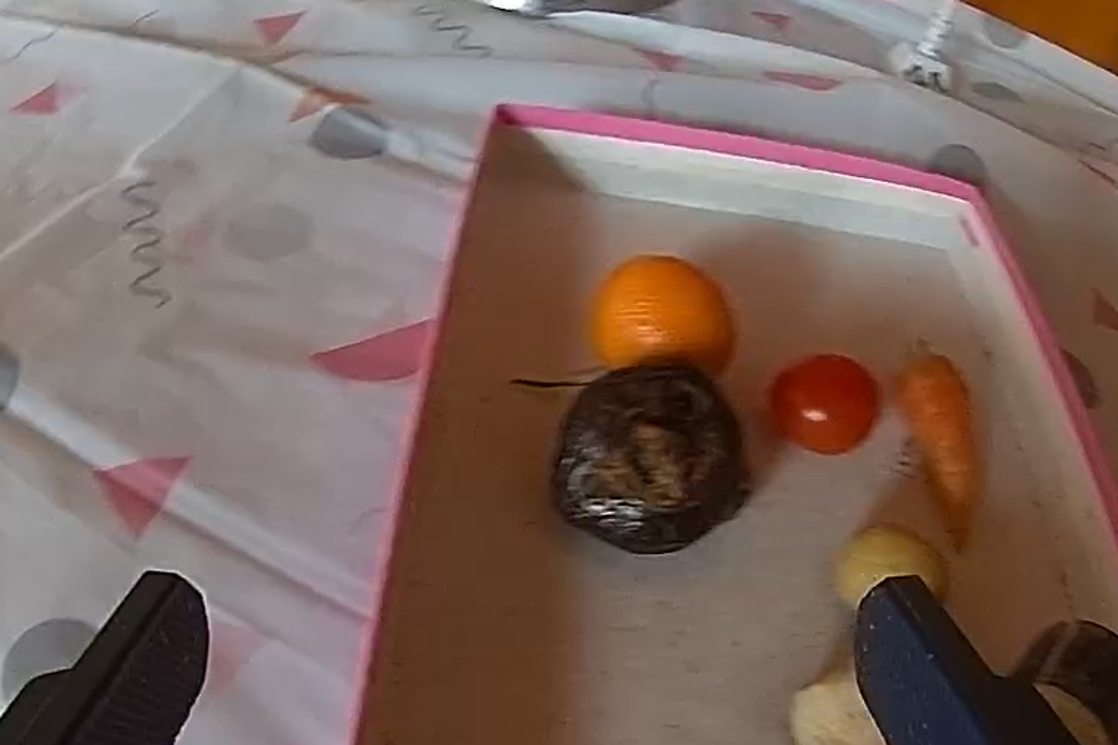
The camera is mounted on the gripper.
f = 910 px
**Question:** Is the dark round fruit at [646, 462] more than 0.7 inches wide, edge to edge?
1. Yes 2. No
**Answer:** 1. Yes

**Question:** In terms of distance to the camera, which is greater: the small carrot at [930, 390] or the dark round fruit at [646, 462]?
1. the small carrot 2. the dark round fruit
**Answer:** 1. the small carrot

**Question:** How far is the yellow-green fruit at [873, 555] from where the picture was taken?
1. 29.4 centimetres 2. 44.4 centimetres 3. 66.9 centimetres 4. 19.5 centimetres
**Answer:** 4. 19.5 centimetres

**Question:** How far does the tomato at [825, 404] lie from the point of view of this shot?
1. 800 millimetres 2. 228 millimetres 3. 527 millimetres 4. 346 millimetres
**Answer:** 2. 228 millimetres

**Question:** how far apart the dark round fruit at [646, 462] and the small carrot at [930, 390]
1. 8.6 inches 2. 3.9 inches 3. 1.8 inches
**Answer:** 2. 3.9 inches

